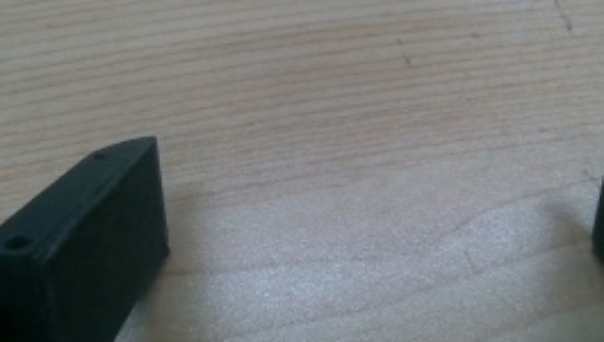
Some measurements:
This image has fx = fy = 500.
1. Work out how far pixel x=598, y=137 is from pixel x=427, y=210. In centimetres, please. Leave out the unit.
4.3
2. Can you tell how far pixel x=427, y=210 is from the camera in centimetres? Leave out the unit.
10.2
3. Please tell me the depth of pixel x=229, y=204 as seen from the camera. In centimetres, please. Leave out the unit.
10.6
4. What depth would a depth sensor at the camera report for pixel x=267, y=279 in centimetres? Leave out the unit.
9.9
5. the depth at pixel x=431, y=103 in centimetres? Leave out the unit.
11.3
6. So how far away from us is pixel x=598, y=137 in this picture in centimetres? Leave out the unit.
10.6
7. Depth of pixel x=568, y=108 from the viewer in centimetres? Leave out the unit.
11.0
